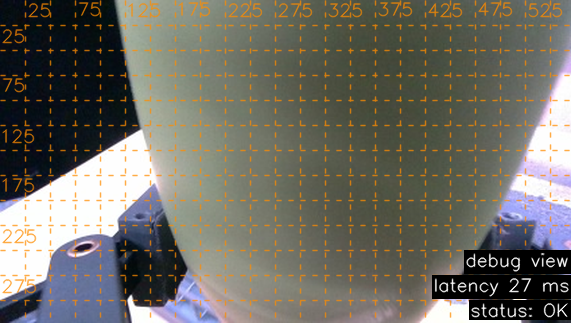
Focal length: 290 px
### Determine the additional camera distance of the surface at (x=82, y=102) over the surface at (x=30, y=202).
Close to 702 millimeters.

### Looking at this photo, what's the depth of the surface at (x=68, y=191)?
It's about 431 millimeters away.

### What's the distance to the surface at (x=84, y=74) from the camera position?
Maybe 1093 millimeters.

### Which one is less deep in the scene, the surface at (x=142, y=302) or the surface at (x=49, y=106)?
That's the surface at (x=142, y=302).

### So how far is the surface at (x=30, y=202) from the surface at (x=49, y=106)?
Around 788 millimeters, point to point.

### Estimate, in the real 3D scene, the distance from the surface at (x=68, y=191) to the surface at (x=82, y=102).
They're about 866 millimeters apart.

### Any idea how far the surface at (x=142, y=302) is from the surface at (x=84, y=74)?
About 1296 millimeters, straight-line.

